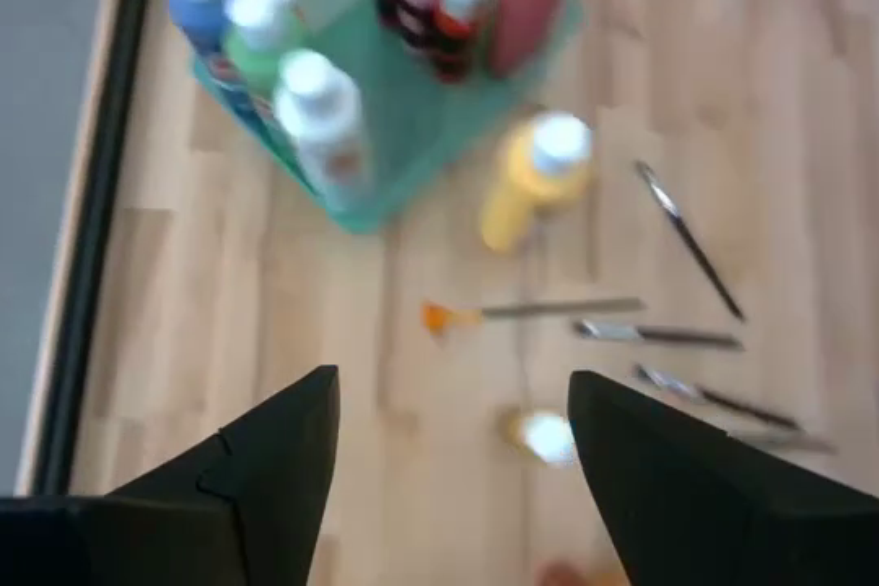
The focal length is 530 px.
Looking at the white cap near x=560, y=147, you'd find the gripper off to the left in this shot.
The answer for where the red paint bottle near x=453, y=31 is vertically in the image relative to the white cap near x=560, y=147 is up.
